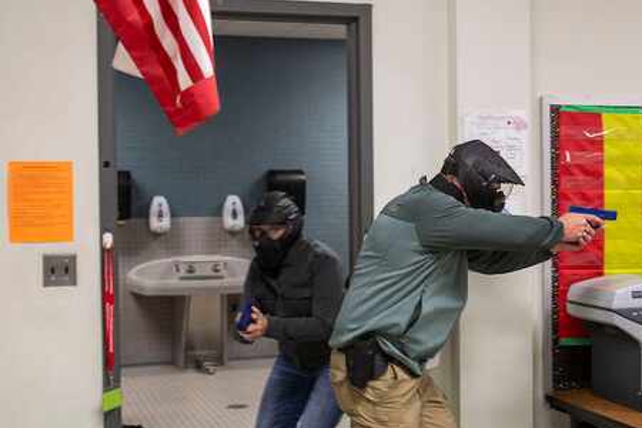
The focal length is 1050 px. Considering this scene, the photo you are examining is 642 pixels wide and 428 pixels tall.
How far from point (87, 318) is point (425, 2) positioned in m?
1.80

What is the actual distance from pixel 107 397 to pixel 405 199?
4.24 feet

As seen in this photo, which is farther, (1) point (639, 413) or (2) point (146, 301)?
(2) point (146, 301)

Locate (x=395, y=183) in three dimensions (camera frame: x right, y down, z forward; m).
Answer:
(0.30, -0.12, 4.17)

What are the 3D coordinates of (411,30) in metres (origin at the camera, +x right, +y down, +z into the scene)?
(0.36, -0.74, 4.19)

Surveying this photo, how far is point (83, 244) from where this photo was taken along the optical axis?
3.83 meters

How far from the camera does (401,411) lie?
3.52 meters

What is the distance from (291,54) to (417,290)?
5.57 m

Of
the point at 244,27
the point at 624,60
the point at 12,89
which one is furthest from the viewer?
the point at 244,27

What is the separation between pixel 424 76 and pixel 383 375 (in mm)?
1313

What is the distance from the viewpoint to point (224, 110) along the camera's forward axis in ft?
28.4

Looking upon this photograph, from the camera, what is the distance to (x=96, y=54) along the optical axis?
3.83m

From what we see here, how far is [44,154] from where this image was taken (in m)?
3.79

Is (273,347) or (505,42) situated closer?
(505,42)

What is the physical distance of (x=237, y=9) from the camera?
157 inches

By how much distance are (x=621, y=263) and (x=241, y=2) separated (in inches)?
75.4

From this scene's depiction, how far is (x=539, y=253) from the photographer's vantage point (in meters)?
3.63

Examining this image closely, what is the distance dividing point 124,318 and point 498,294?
4846 mm

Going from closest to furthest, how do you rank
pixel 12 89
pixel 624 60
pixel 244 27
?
pixel 12 89 → pixel 624 60 → pixel 244 27

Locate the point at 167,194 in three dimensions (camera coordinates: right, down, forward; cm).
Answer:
(-123, -16, 856)

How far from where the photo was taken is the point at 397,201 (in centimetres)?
362

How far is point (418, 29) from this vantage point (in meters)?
4.19

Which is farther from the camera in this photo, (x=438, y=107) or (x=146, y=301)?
(x=146, y=301)
